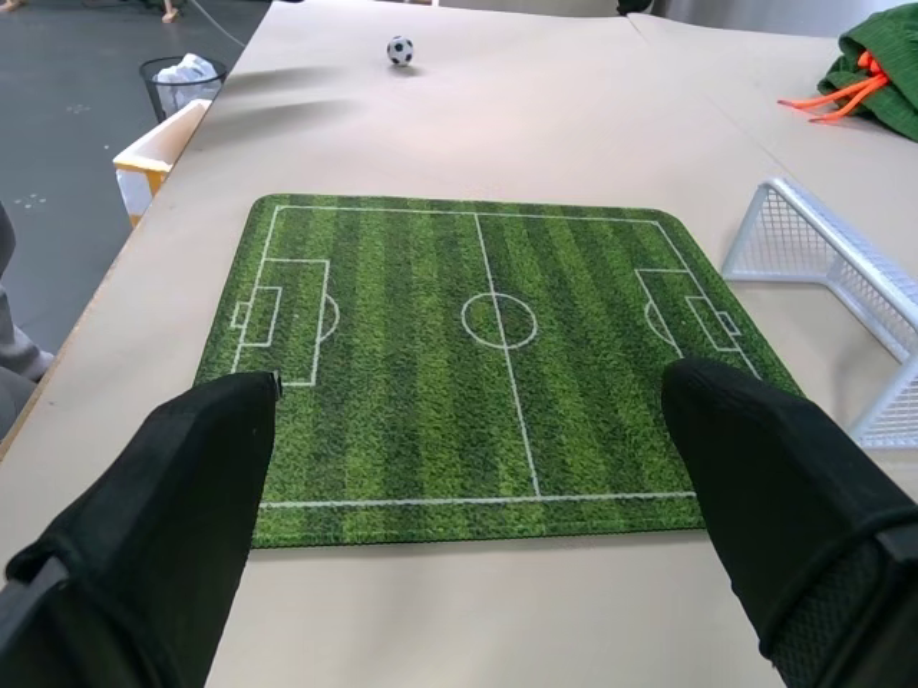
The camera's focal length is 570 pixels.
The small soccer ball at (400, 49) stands 2.1 cm high.
